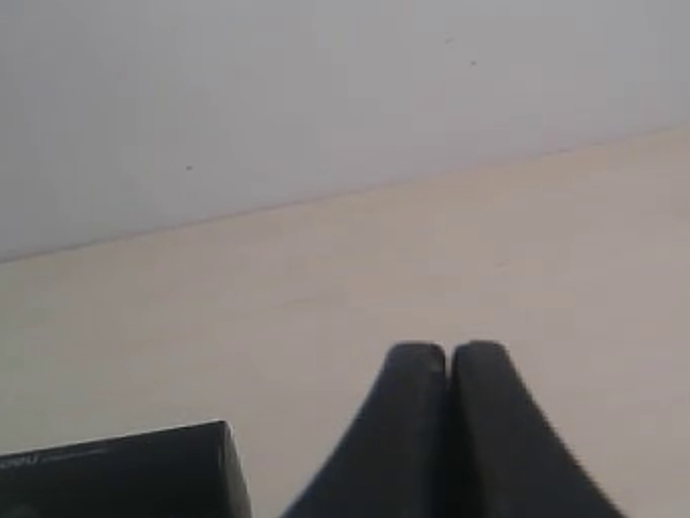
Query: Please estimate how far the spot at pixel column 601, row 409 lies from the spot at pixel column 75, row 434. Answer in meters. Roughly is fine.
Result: Approximately 0.27 meters.
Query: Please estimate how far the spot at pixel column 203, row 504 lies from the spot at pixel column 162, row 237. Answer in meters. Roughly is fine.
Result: Approximately 0.38 meters.
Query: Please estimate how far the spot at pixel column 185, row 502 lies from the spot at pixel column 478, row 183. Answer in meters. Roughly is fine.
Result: Approximately 0.39 meters.
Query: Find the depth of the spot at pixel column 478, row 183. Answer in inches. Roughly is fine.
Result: That's 28 inches.
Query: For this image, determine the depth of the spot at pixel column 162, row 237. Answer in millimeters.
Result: Depth: 726 millimeters.
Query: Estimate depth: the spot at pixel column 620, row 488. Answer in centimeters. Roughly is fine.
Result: 42 centimeters.
